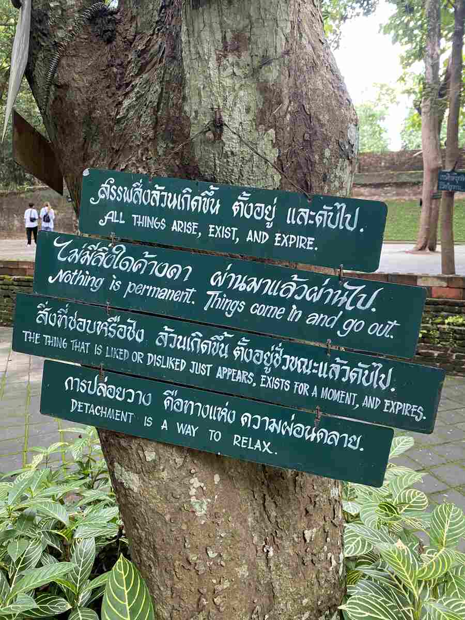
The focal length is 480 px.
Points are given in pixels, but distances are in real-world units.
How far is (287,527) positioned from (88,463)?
1332 mm

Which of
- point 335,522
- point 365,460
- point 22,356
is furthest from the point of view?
point 22,356

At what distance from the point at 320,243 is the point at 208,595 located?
1.08 m

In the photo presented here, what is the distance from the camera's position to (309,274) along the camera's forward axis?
48.9 inches

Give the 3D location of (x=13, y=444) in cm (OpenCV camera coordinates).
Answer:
(-164, 100, 362)

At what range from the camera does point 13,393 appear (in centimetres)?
471

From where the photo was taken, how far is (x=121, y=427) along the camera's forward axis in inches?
55.0

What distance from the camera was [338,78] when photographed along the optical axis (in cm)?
129

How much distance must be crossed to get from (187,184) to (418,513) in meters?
1.54

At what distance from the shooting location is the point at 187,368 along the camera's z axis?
4.39ft

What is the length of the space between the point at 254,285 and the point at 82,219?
54 centimetres

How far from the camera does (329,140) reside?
1260 millimetres

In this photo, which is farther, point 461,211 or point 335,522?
point 461,211

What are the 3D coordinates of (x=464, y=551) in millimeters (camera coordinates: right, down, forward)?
(1189, 1240, 2479)

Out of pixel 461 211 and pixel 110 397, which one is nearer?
pixel 110 397

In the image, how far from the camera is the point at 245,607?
4.83 feet

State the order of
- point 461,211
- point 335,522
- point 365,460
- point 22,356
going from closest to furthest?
point 365,460 → point 335,522 → point 22,356 → point 461,211

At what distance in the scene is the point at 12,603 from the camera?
1409mm

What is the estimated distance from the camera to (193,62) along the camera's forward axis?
1.19 meters

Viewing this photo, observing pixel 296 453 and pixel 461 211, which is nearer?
pixel 296 453

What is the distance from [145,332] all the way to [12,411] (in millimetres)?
3495

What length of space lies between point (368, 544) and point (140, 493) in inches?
35.1

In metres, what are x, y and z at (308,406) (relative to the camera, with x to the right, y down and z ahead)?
(0.20, 0.26, 1.28)
